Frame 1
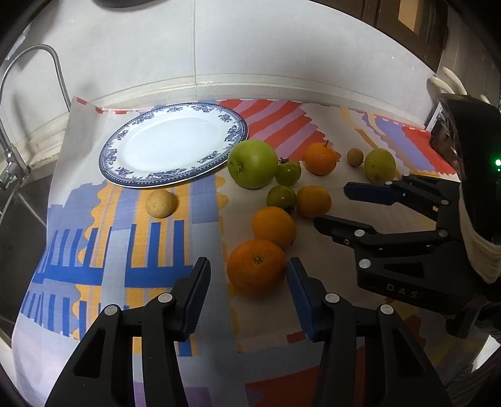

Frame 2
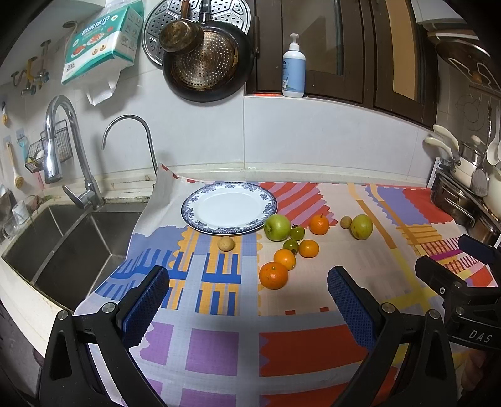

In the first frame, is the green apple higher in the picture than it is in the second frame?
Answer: yes
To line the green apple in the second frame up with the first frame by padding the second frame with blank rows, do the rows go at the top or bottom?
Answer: bottom
